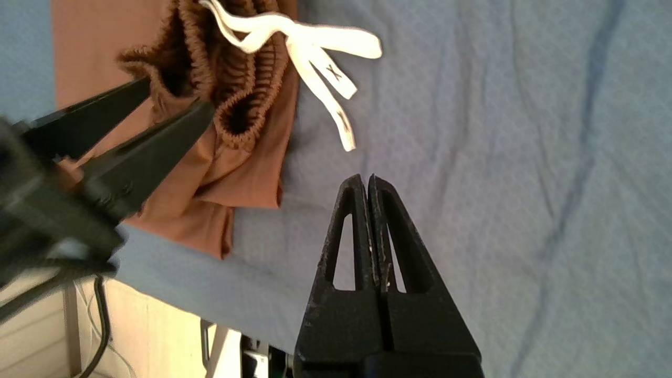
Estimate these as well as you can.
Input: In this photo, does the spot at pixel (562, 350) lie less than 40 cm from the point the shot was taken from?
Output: yes
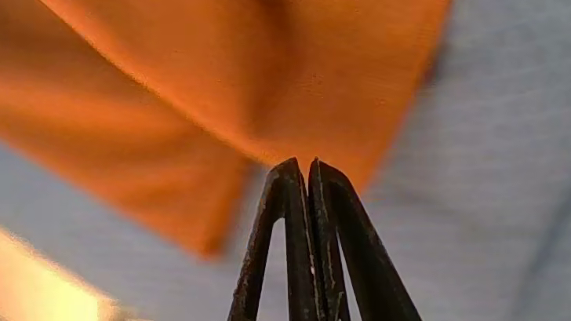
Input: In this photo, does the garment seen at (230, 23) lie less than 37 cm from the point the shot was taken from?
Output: yes
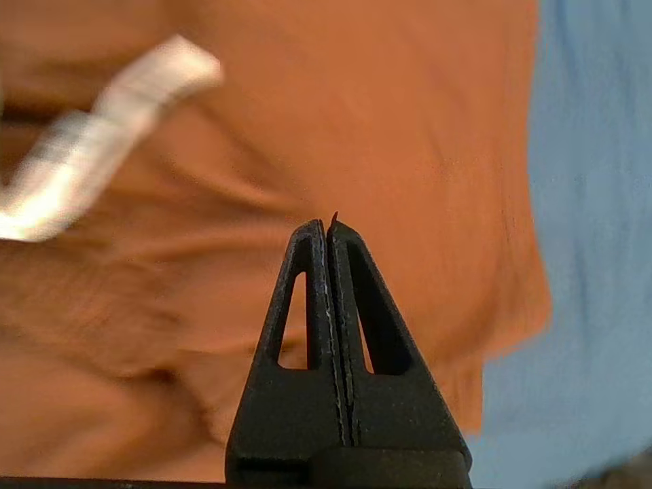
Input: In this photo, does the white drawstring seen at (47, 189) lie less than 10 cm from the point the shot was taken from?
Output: no
